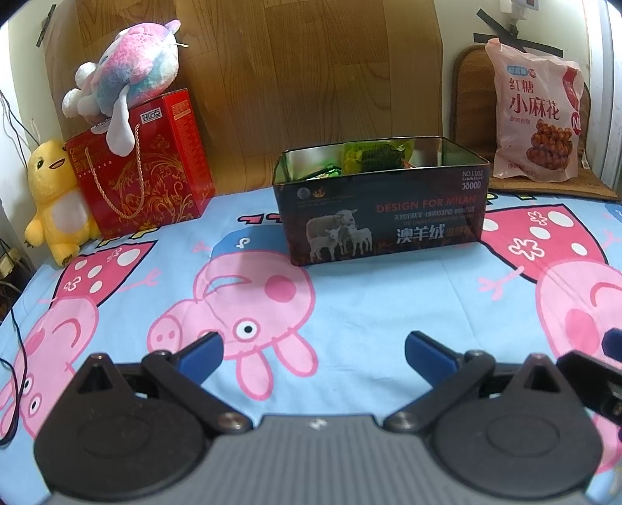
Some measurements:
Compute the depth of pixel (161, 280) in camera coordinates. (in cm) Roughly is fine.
It's roughly 30 centimeters from the lens.
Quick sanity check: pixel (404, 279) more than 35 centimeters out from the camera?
no
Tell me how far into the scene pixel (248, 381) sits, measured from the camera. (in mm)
190 millimeters, roughly.
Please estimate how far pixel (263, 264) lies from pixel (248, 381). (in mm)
About 134 millimeters apart.
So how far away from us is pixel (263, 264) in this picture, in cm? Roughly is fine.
Approximately 29 centimeters.
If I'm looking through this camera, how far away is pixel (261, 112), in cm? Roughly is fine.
About 43 centimeters.
